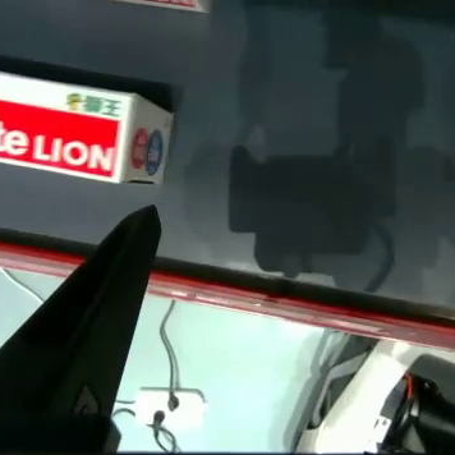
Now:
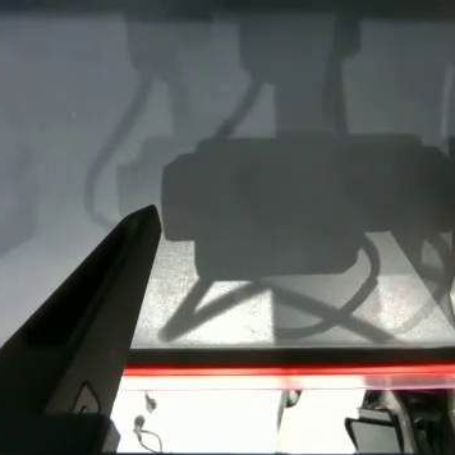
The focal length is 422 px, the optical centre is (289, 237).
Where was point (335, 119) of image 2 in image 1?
out of view
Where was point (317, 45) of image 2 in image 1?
[450, 54]
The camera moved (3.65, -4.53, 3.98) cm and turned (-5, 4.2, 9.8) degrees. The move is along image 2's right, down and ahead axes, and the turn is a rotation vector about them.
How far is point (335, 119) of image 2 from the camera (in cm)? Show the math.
In image 1: out of view, so can't triangulate
Estimated depth ≈ 17.1 cm
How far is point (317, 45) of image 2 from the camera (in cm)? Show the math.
In image 1: (450, 54)
Lens distortion: small
Without the rotation = (450, 54) rotated by (5, -4.2, -9.8) degrees = (385, -10)
Parallax in x = 385 - 317 = 68 px
Pixels from centre = 385 - 289 = 96 px
Depth = (focal length * move right - pixels from centre * move ahead) / parallax = (422 * 3.65 - 96 * 3.98) / 68 = (1540.3 - 382.08) / 68 = 1158.22 / 68 = 17.0 cm
